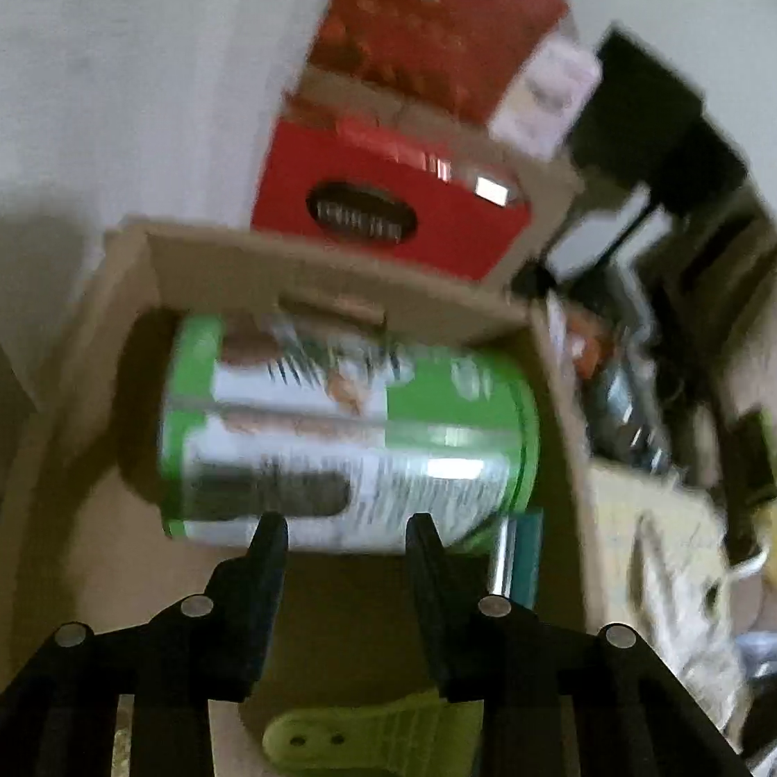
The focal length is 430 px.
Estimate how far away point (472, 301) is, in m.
0.222
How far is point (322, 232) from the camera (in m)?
0.435
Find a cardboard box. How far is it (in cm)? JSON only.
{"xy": [81, 546], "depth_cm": 14.6}
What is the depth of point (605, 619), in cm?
14.7
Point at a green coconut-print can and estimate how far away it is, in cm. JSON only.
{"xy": [340, 430], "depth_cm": 15.5}
